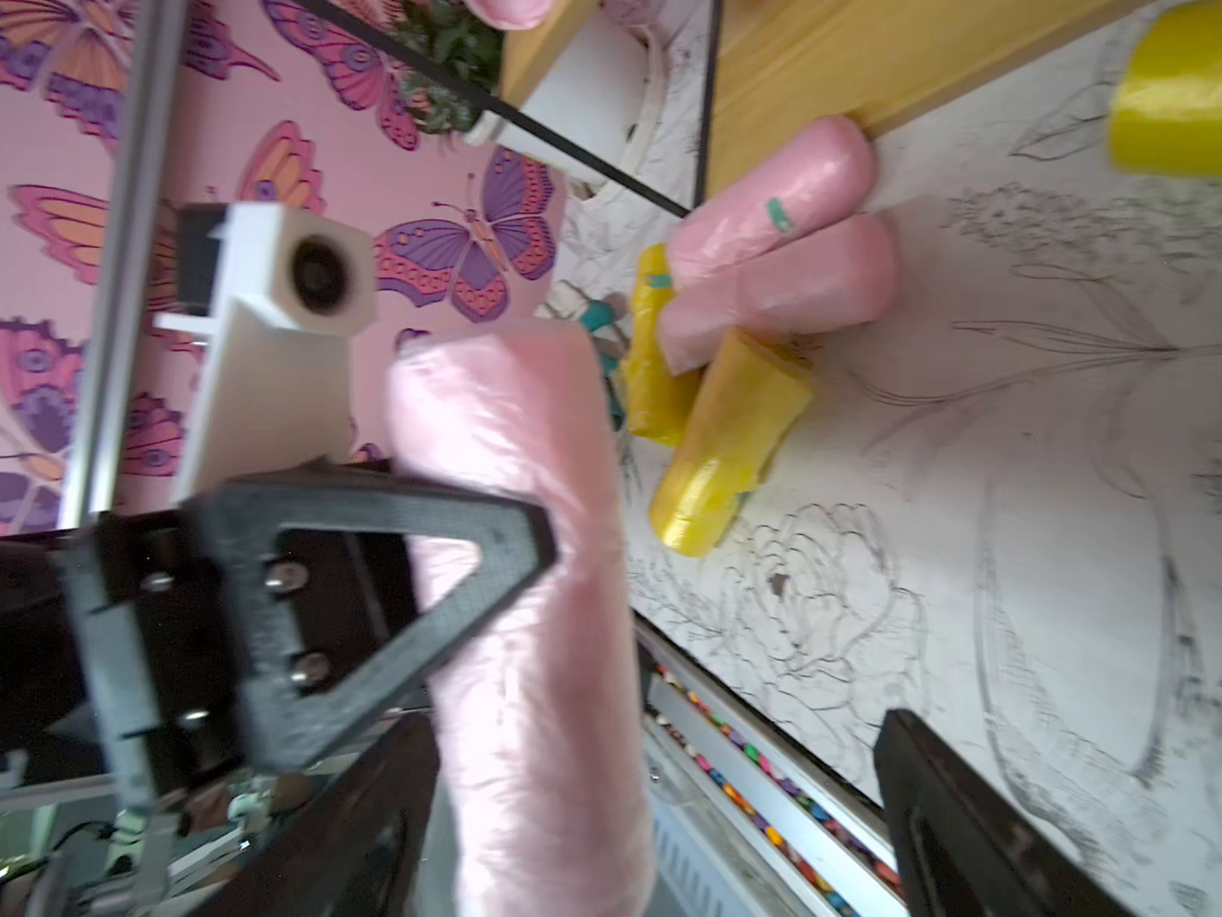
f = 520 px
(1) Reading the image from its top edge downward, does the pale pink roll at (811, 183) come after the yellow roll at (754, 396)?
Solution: no
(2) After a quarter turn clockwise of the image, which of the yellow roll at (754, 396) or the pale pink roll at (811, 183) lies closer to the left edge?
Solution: the yellow roll
